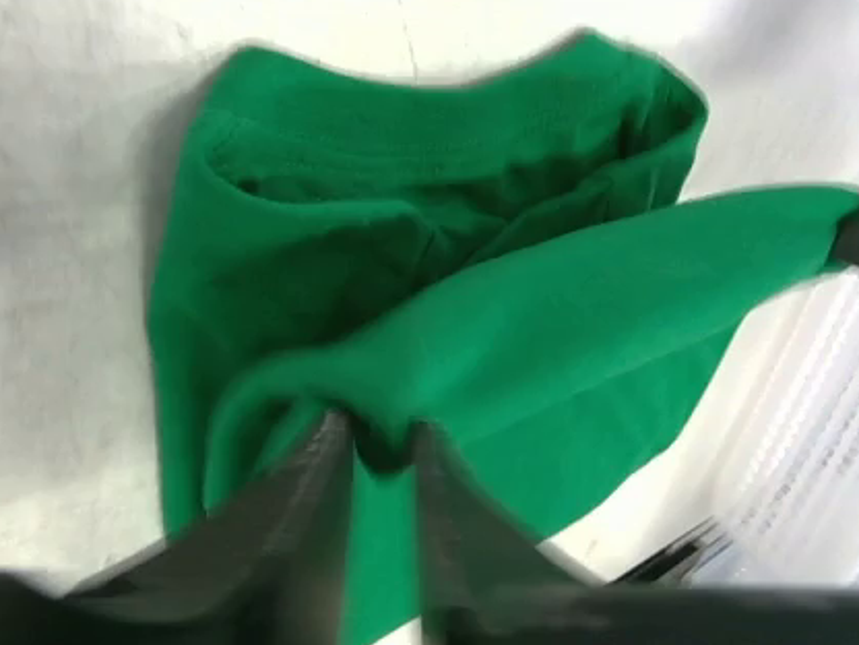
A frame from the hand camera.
Query: How much more must the gripper move forward for its fingers to be level with the green t-shirt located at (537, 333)? Answer in a sentence.
Result: The forward offset of the green t-shirt from the gripper's fingertips along the gripper's pointing direction is 4.8 cm.
Query: If the gripper were to line up with the green t-shirt, would it shift left or right? Answer in a sentence.
Result: The lateral correction needed for the green t-shirt is to the right.
